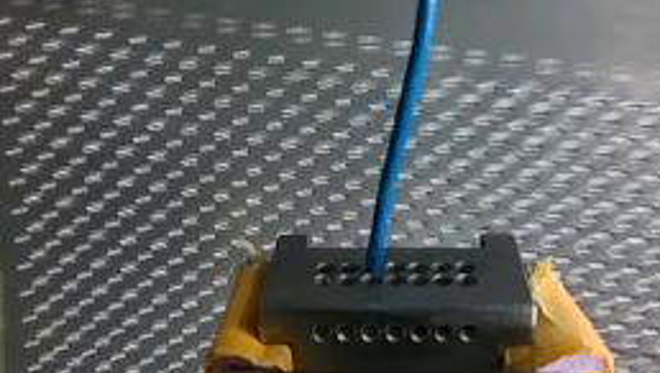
(1) Looking at this photo, what's the depth of point <443, 208>? A rough figure will do.
Solution: 46 cm or so.
(2) Identify whichever of point <640, 49> and point <177, 213> lies farther from the camera.
Solution: Point <177, 213> is deeper.
(3) I want to know how far point <640, 49> is from point <579, 302>. A rough figure will do.
Solution: Roughly 16 cm.
(4) Distance between point <57, 19> and point <139, 144> please
A rough figure will do.
Solution: Looks like 8 cm.
(5) Say whether point <139, 144> is located less than 100 cm from the camera that shot this. Reply YES or NO.
Solution: YES
(6) How much distance separates the camera from point <57, 19>? A rough figure will do.
Solution: Maybe 45 cm.
(7) Tell me the distance from the camera to point <579, 302>. A rough figure will do.
Solution: Depth: 47 cm.
(8) Would you say point <658, 341> lies more than 80 cm from where the camera is? Reply YES or NO.
Solution: NO
